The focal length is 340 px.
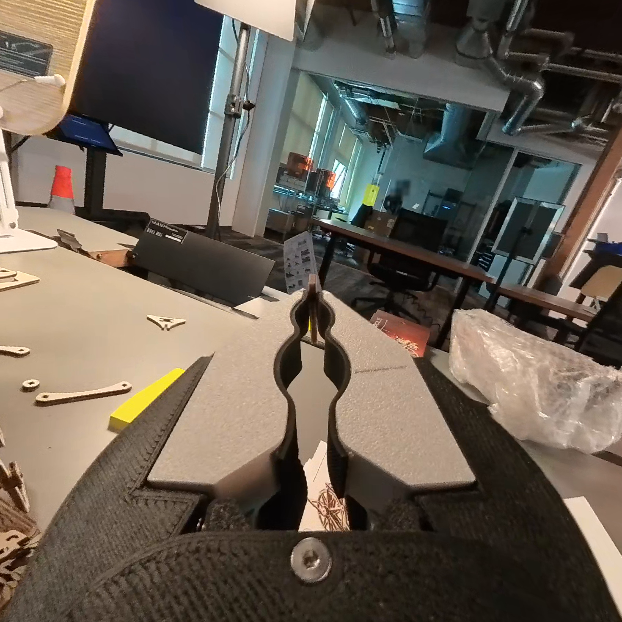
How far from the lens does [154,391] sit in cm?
25.4

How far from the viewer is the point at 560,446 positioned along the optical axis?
1.112 ft

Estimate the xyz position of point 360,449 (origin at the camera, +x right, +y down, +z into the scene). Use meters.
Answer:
(0.010, 0.029, 0.069)

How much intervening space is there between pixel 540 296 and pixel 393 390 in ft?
8.016

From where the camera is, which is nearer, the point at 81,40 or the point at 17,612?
the point at 17,612

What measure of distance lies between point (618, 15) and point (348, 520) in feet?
17.285

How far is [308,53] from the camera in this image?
4802 mm

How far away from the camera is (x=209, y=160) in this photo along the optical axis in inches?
184.09

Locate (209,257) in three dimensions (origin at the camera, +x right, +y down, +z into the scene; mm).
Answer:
(-175, -88, 592)

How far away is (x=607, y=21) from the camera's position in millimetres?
3483

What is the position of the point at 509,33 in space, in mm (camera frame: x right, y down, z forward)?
(1952, -2705, 3454)

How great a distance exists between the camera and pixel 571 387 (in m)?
0.318

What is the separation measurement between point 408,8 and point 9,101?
427.6cm

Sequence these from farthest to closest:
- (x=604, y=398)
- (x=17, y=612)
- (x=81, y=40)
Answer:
(x=81, y=40) > (x=604, y=398) > (x=17, y=612)

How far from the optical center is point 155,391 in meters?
0.255

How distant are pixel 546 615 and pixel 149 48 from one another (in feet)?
7.221

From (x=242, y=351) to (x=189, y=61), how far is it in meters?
2.323

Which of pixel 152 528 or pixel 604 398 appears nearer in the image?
pixel 152 528

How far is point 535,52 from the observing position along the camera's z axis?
3.880 meters

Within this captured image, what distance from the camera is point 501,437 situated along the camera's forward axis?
0.072 metres

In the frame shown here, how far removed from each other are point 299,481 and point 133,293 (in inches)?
13.06

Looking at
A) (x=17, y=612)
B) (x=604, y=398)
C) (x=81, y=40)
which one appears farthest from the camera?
(x=81, y=40)

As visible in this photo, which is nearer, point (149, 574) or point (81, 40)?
point (149, 574)
